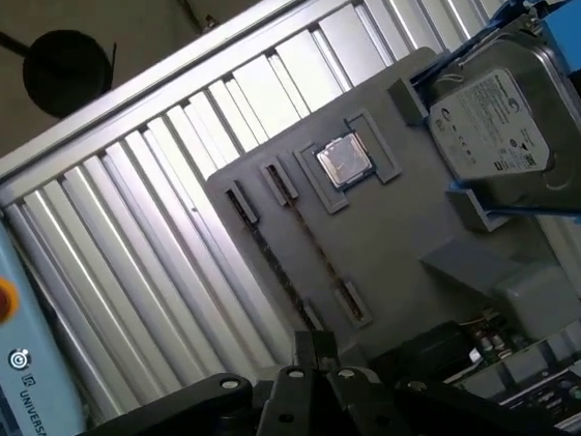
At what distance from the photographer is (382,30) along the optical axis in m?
0.323

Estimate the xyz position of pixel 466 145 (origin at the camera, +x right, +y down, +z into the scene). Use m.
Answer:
(0.117, -0.048, 0.275)

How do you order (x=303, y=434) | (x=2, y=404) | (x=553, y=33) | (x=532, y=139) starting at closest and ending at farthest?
(x=303, y=434) < (x=553, y=33) < (x=532, y=139) < (x=2, y=404)

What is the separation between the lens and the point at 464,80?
0.781ft

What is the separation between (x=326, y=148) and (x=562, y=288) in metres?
0.176

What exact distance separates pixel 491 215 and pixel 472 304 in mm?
80

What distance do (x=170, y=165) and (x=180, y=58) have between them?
0.277ft

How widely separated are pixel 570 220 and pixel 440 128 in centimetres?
14.3

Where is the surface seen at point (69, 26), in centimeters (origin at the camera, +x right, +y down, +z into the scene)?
(-60.4, -52.5, 109.4)

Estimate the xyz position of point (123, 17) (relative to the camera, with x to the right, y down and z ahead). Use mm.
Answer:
(-454, -546, 1093)

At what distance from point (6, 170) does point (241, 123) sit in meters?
0.195

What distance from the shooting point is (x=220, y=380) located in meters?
0.113

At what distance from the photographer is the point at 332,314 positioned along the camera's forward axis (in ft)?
1.084

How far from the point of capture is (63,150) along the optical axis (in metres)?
0.329

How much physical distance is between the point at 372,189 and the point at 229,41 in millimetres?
162

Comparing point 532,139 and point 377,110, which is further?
point 377,110

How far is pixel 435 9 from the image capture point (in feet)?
1.058

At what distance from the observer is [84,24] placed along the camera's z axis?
1.094 m

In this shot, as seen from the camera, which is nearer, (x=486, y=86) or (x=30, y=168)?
(x=486, y=86)

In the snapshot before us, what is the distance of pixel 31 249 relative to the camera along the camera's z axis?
33.0 centimetres

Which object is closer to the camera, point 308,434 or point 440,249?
point 308,434

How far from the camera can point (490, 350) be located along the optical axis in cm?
26.5

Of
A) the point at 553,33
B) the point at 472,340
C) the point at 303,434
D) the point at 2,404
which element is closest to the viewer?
the point at 303,434
